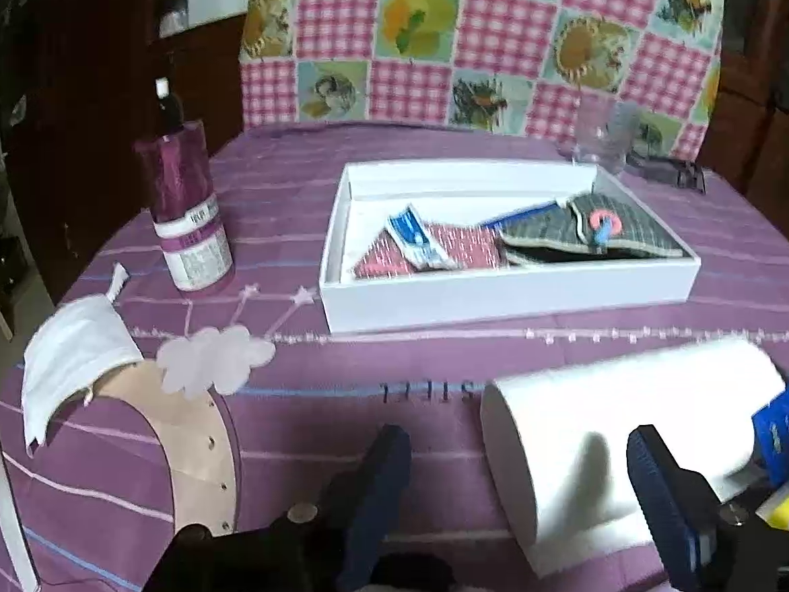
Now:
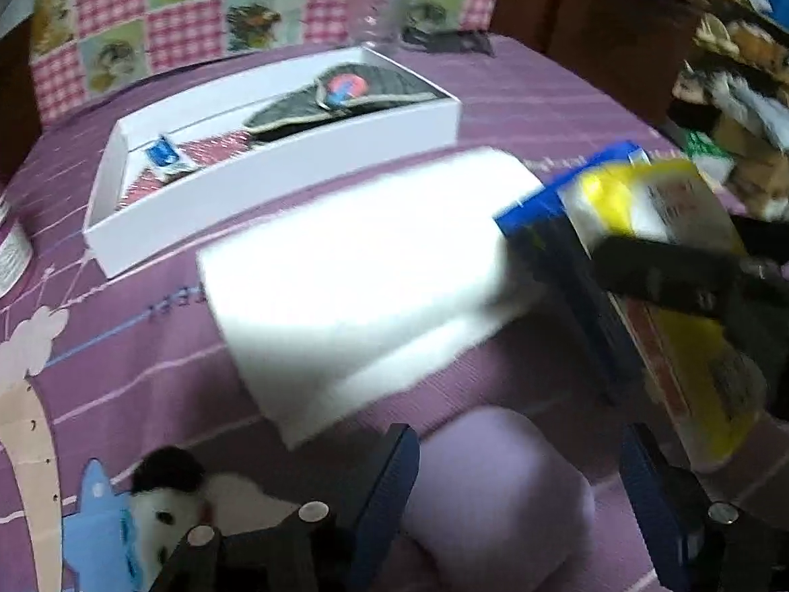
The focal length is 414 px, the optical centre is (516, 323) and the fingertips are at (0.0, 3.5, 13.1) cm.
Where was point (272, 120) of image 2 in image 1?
[530, 237]
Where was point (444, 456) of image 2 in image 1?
out of view
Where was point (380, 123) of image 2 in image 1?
[634, 271]
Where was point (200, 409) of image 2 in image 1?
[436, 508]
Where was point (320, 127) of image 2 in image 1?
[581, 262]
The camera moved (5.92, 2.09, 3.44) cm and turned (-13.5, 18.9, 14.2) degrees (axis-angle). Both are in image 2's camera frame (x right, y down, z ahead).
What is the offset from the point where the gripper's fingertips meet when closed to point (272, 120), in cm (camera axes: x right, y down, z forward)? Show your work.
Same point in image 1: (530, 237)
Lens distortion: too large to triangulate
Depth by eye ~ 20.8 cm
Right of the camera ~ -15.7 cm
Down from the camera ~ -13.1 cm
Offset = (right, down, depth) - fingertips = (-15.7, -13.1, 20.8) - (0.0, 3.5, 13.1) = (-15.7, -16.6, 7.7) cm
Between the fingers? no
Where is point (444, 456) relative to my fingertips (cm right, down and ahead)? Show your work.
Same point in image 1: out of view, so can't triangulate
Depth by eye ~ 13.2 cm
Right of the camera ~ -2.4 cm
Down from the camera ~ 4.5 cm
Offset = (right, down, depth) - fingertips = (-2.4, 4.5, 13.2) - (0.0, 3.5, 13.1) = (-2.4, 1.0, 0.1) cm
Between the fingers? maybe
